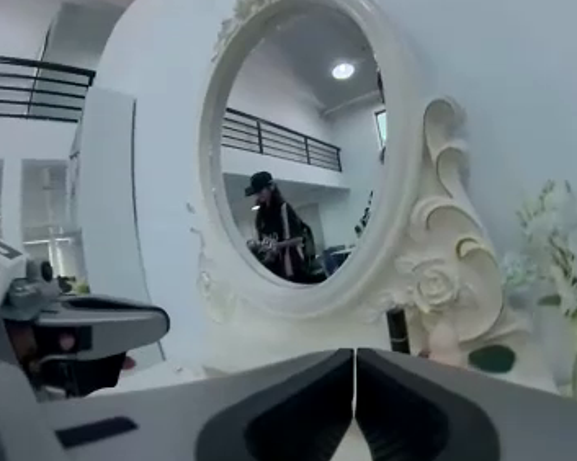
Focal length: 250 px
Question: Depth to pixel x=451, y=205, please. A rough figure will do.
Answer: Approximately 25cm

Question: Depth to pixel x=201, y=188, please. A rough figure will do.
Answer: Approximately 59cm

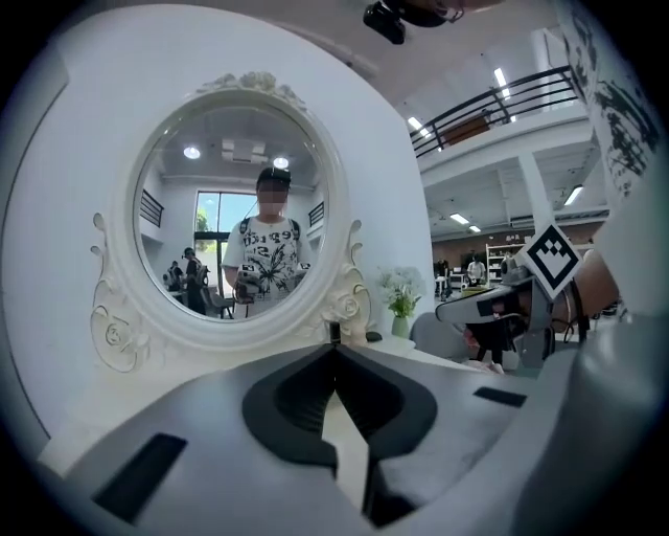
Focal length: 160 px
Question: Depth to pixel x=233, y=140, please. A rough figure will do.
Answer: Approximately 30cm

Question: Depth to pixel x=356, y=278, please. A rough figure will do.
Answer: Approximately 41cm

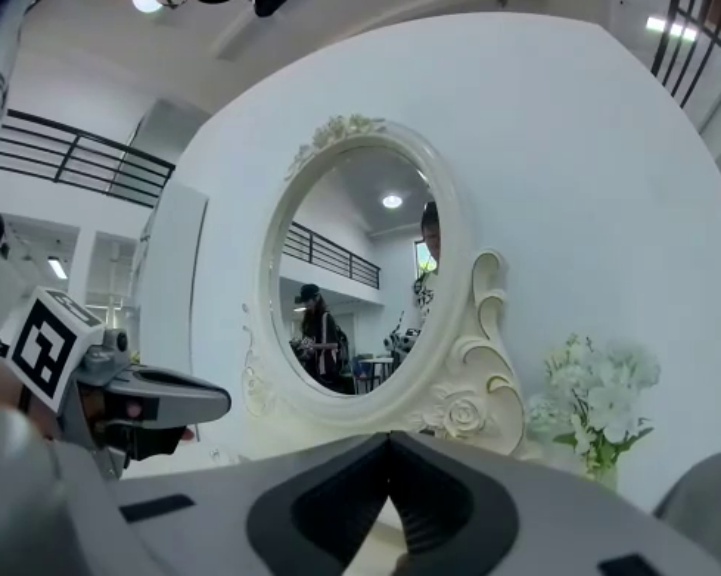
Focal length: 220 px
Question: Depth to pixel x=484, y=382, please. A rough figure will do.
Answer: Approximately 26cm

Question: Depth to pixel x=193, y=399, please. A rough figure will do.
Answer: Approximately 15cm

